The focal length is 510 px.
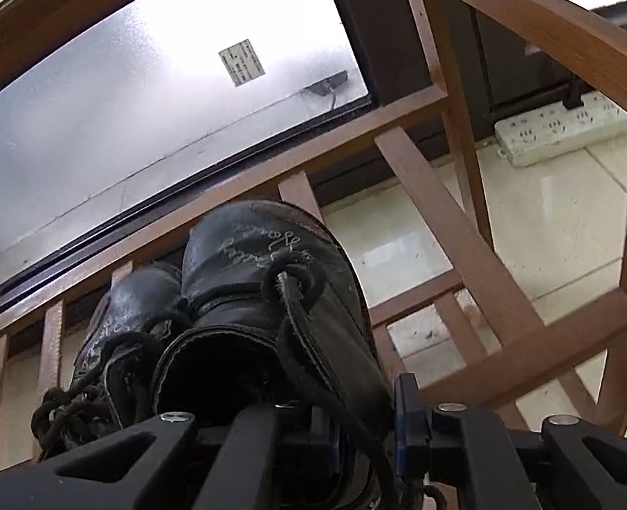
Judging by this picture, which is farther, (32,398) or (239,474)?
(32,398)

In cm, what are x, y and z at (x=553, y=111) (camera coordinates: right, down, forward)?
(31.6, -19.3, 61.6)

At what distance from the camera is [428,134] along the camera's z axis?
2.116 ft

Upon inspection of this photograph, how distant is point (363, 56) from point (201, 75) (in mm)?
188

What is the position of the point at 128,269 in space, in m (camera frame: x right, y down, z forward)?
(-0.132, 0.010, 0.351)

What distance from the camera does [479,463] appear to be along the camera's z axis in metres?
0.07

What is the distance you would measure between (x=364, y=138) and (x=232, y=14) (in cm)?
28.8

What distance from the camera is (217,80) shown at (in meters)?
0.57

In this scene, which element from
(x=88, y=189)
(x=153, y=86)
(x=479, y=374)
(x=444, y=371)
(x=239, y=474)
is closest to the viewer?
(x=239, y=474)

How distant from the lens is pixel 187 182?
665mm

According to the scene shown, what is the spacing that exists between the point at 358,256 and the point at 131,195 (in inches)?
12.38

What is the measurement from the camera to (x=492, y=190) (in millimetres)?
606

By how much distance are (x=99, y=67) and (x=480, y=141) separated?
0.49 m

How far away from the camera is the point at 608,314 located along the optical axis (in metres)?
0.19

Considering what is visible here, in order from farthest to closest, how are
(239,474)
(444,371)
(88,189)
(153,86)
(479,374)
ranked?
(88,189) → (153,86) → (444,371) → (479,374) → (239,474)

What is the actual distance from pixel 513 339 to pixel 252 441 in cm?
15.6

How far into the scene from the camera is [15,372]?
0.74m

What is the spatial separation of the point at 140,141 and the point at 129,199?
95mm

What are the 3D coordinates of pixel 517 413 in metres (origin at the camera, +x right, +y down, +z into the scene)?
(0.162, 0.128, 0.380)

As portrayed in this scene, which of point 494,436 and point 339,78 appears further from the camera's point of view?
point 339,78

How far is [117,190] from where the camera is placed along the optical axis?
0.65 metres

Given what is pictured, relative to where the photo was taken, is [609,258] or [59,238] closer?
[609,258]

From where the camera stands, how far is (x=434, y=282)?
48.5 cm
